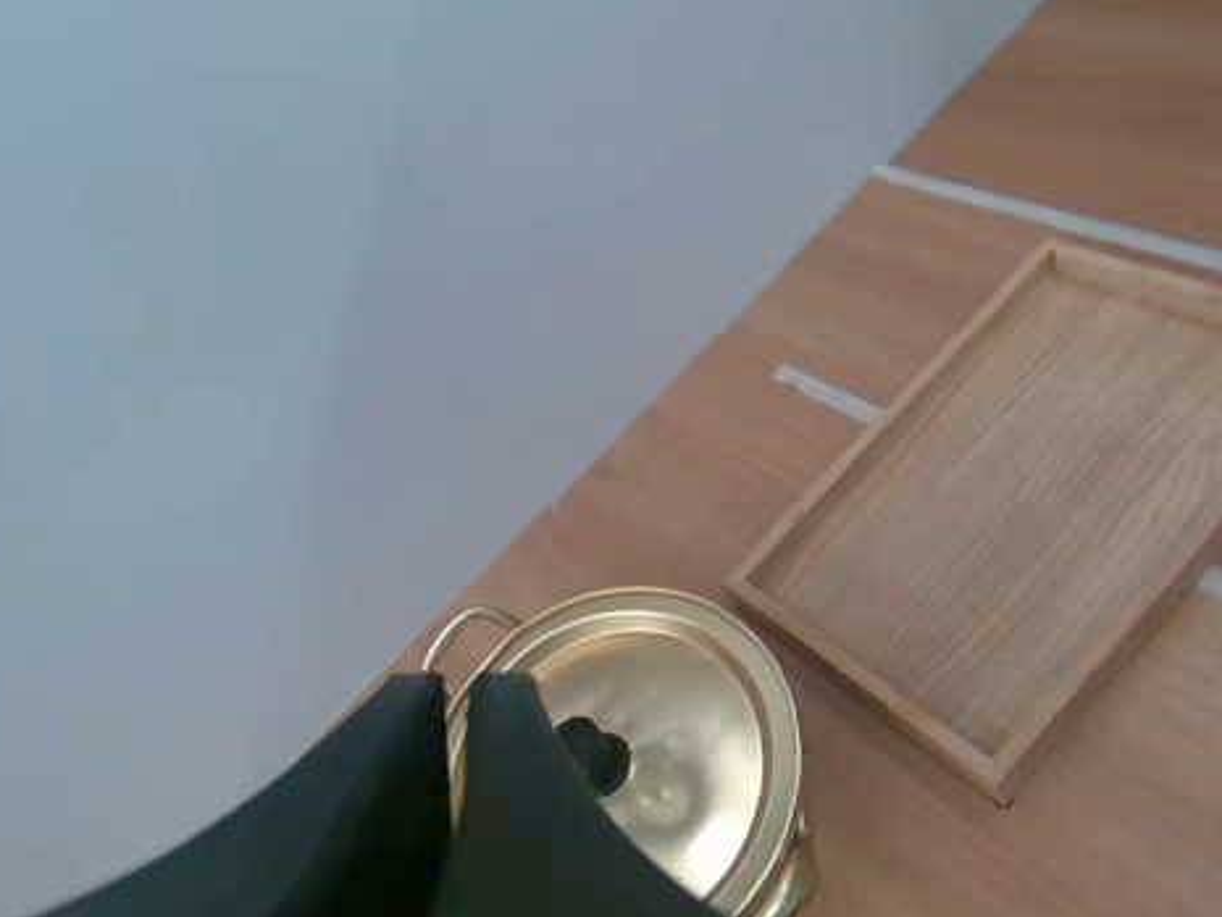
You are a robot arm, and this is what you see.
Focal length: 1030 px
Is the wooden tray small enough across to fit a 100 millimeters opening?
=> No.
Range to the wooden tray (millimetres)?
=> Approximately 472 millimeters.
